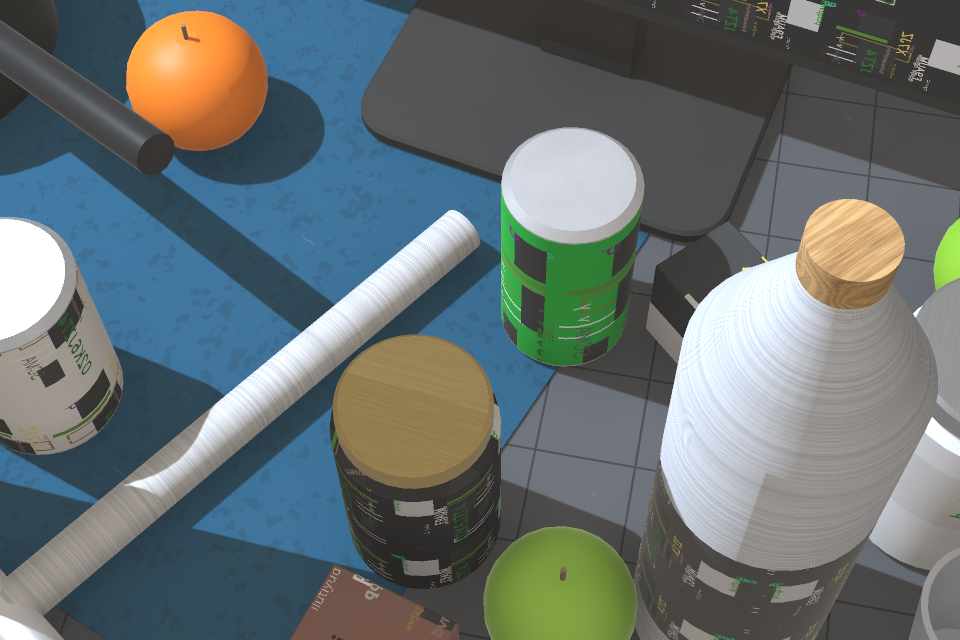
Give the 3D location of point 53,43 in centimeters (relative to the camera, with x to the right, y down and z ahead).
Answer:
(-25.2, -16.3, 90.2)

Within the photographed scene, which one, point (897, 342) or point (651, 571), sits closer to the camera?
point (897, 342)

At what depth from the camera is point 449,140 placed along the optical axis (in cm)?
85.6

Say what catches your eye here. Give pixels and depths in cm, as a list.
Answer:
- can [568,244]: 69.1 cm

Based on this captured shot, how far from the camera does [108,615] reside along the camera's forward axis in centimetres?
72.6

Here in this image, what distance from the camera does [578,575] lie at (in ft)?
2.189

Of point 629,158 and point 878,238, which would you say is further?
point 629,158

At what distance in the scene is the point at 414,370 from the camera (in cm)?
64.8

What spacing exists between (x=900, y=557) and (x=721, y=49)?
0.319 m

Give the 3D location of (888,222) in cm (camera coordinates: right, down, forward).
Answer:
(12.3, -2.9, 46.2)

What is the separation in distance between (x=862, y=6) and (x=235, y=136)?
339 millimetres

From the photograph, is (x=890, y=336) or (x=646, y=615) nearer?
(x=890, y=336)

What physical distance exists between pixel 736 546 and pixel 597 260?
0.185 meters

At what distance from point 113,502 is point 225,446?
0.195 feet

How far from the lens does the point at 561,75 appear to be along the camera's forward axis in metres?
0.879

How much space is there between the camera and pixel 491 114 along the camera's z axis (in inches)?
34.04

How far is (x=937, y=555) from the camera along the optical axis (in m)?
0.713

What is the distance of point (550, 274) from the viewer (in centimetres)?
71.5
